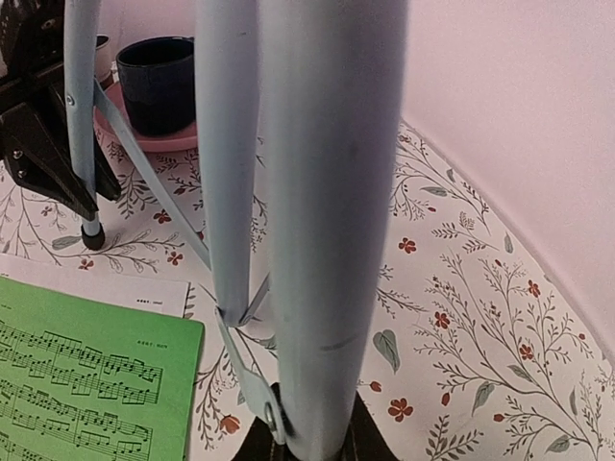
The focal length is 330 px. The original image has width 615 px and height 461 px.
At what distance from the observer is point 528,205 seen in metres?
0.326

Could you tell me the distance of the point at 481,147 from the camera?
36.1 cm

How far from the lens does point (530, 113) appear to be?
289 millimetres

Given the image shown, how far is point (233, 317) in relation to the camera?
19.8 cm

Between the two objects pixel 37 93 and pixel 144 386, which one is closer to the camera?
pixel 37 93

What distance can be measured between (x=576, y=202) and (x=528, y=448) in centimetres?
25.0

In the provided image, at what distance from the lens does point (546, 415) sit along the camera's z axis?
0.620ft

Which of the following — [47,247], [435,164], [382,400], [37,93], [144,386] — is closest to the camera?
[37,93]

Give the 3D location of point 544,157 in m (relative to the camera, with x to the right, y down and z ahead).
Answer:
(0.260, -0.079, 0.291)

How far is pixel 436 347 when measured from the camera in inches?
8.72

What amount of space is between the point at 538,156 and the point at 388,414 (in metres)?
0.308

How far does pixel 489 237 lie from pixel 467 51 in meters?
0.229

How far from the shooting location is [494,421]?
0.611 feet

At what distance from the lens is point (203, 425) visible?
0.165m

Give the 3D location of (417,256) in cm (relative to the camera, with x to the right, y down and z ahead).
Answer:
(9.5, 2.5, 27.4)

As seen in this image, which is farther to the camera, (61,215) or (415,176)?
(415,176)

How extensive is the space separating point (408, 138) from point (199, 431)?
1.265ft

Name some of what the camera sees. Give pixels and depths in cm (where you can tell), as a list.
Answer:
- pink plate [168, 139]
- dark blue cup [159, 81]: 26.5 cm
- white sheet [97, 289]: 20.6 cm
